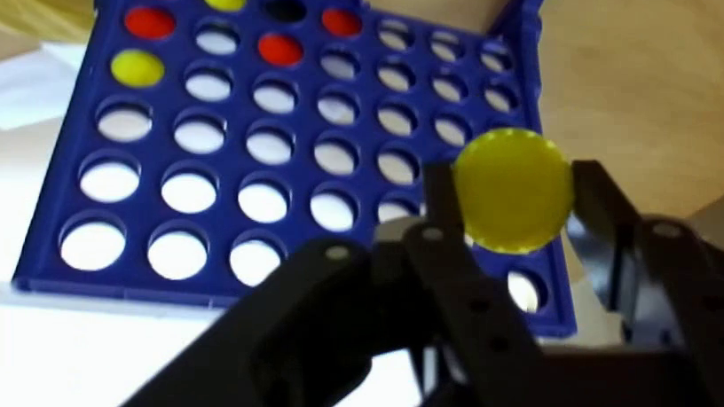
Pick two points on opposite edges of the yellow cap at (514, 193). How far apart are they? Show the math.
Actual span ≈ 3.1 cm
Edges: (504, 129), (525, 252)
Span in the image = √((525 − 504)² + (252 − 129)²) = 125 px
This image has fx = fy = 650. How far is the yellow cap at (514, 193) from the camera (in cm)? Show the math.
Depth = focal length × actual span ÷ span in the image = 650 × 3.1 ÷ 125 = 16.1 cm
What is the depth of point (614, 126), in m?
0.594
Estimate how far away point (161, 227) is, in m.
0.282
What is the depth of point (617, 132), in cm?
60.3
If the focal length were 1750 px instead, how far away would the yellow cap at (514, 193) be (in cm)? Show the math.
Depth = focal length × actual span ÷ span in the image = 1750 × 3.1 ÷ 125 = 43.4 cm
